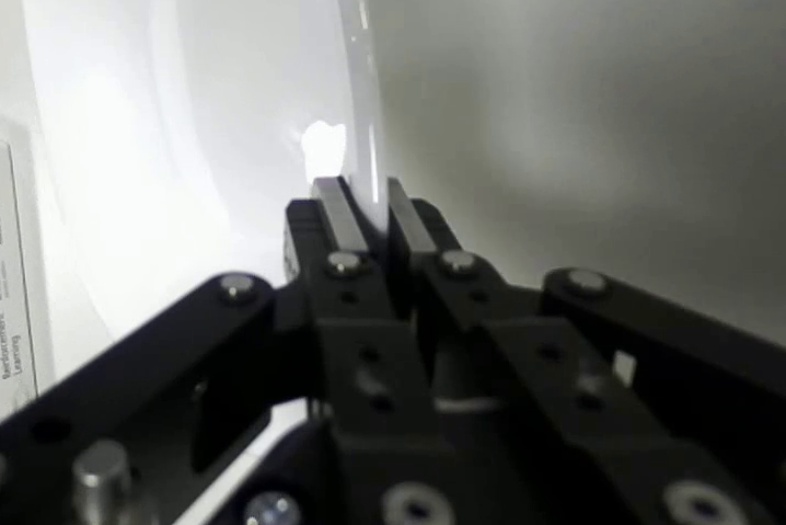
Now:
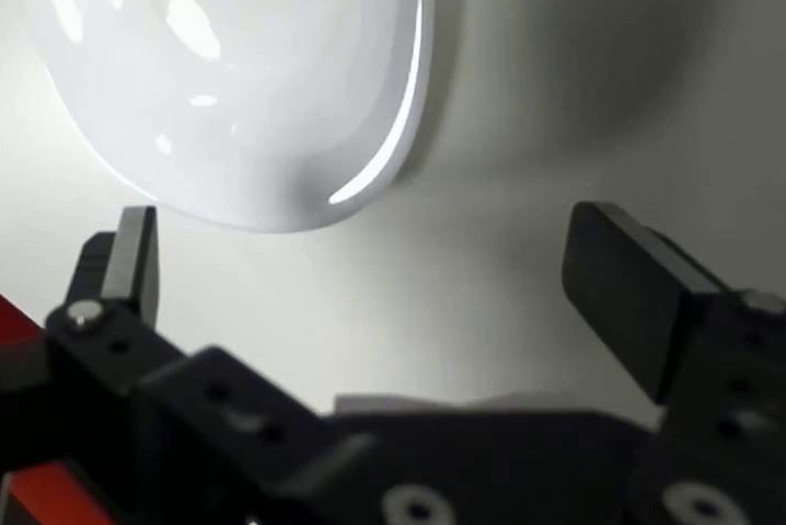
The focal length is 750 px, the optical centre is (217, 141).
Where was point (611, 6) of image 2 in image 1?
hidden
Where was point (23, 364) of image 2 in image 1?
on the gripper
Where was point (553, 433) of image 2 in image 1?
on the gripper
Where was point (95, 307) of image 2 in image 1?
on the gripper
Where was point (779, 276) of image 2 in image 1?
out of view
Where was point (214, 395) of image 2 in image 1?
on the gripper
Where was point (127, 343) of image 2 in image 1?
on the gripper
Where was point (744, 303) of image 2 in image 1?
on the gripper
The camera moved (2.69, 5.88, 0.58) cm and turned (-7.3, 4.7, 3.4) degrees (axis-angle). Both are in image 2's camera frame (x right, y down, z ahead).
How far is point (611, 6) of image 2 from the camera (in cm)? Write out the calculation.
In image 1: hidden, so can't triangulate
Depth by eye: about 19.2 cm
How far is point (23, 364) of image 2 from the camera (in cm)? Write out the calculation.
In image 1: it moves with the camera, so can't triangulate
Depth by eye: about 11.9 cm
